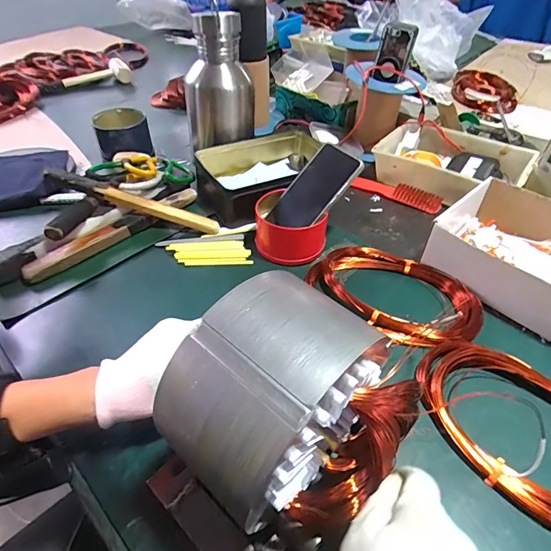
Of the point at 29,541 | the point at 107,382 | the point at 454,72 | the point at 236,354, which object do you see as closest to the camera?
the point at 236,354

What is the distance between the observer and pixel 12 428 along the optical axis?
321 millimetres

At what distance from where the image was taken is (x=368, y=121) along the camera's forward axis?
785 mm

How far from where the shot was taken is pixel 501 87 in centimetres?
107.3

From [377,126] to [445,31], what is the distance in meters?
0.545

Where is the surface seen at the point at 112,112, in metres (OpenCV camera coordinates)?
(-0.318, -0.318, 0.764)

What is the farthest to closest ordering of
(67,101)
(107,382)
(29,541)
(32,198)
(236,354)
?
1. (67,101)
2. (32,198)
3. (29,541)
4. (107,382)
5. (236,354)

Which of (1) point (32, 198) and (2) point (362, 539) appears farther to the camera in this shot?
(1) point (32, 198)

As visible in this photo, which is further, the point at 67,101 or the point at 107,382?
the point at 67,101

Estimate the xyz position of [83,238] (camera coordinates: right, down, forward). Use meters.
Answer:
(-0.275, -0.053, 0.558)

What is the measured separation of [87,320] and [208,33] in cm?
48.6

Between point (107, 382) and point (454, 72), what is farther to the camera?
point (454, 72)

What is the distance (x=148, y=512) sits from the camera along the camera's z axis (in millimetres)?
338

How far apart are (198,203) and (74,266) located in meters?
0.228

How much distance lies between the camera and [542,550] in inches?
12.87

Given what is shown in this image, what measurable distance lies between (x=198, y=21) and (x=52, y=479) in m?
0.676

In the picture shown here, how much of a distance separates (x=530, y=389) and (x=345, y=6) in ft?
6.204

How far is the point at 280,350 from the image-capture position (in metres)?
0.224

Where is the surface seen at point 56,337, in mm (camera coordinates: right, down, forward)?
(-283, 80, 505)

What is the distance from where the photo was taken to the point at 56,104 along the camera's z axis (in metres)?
1.036

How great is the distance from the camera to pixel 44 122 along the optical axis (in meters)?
0.922

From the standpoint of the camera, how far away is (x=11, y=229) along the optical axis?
2.060ft

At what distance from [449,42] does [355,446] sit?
1.175 m
